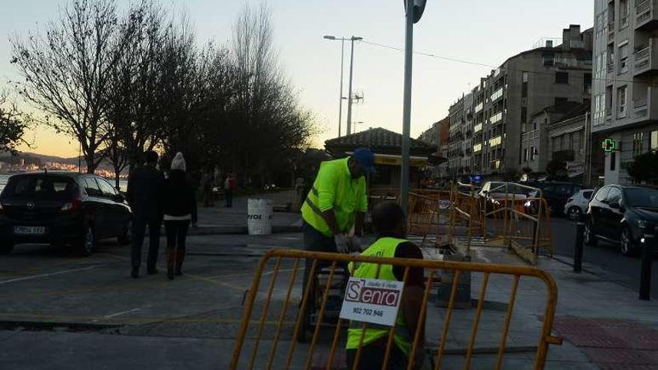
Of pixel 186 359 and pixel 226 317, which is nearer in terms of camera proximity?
pixel 186 359

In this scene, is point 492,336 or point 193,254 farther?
point 193,254

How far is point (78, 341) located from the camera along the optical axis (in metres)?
5.82

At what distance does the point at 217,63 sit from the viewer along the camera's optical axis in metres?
40.2

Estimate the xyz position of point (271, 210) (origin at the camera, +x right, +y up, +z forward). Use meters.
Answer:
(-1.52, -0.67, 18.20)

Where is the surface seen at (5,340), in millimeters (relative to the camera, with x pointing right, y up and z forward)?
(-2711, -1304, 5820)

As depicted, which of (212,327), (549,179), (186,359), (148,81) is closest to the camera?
(186,359)

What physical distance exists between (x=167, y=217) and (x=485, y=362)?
5.23 metres

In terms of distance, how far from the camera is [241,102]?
154 feet

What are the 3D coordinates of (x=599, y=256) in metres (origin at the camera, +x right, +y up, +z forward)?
(5.88, -1.56, 15.09)

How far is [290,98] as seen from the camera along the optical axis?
2202 inches

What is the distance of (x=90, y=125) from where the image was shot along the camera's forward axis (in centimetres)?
2845

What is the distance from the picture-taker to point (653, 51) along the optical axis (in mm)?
39281

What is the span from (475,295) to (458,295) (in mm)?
1122

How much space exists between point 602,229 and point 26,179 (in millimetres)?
12569

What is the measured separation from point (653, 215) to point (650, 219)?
0.84 ft

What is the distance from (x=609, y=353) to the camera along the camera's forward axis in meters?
5.80

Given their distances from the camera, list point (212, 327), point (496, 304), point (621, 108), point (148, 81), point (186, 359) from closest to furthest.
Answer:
point (186, 359) → point (212, 327) → point (496, 304) → point (148, 81) → point (621, 108)

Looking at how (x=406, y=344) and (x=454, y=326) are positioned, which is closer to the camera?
(x=406, y=344)

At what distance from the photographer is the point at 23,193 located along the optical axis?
1195 cm

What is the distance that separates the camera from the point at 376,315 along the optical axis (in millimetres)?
3426

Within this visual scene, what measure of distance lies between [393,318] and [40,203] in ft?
32.5

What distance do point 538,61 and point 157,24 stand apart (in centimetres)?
5861
